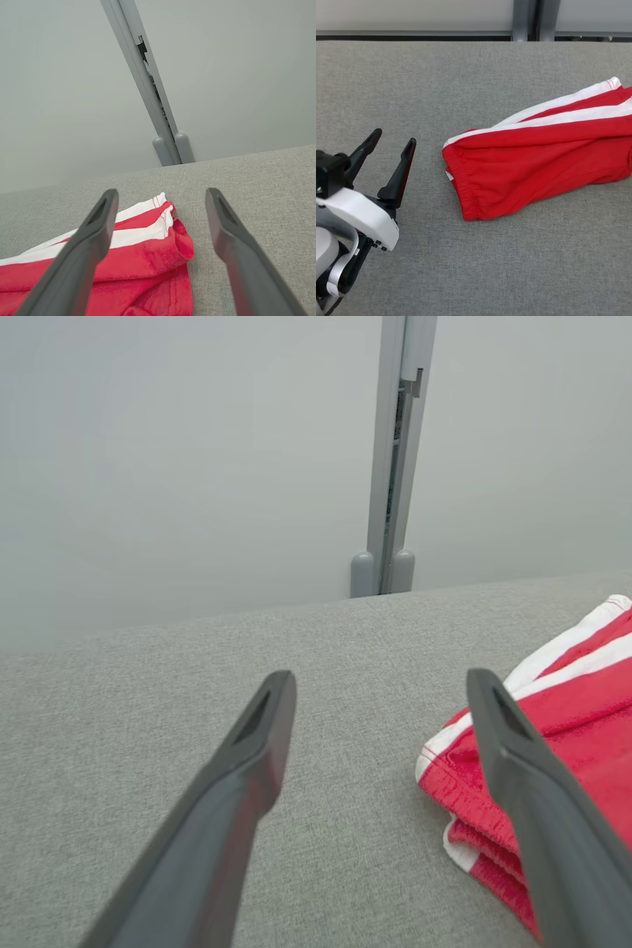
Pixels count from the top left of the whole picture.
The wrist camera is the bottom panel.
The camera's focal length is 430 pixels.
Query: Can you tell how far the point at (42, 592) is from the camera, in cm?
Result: 66.9 cm
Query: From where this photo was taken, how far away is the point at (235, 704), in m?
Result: 0.283 m
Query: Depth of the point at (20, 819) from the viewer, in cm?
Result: 23.0 cm
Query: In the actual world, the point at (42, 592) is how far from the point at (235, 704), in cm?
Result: 51.5 cm
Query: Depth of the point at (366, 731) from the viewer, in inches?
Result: 10.1 in
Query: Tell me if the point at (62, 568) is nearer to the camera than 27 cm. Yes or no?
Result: no
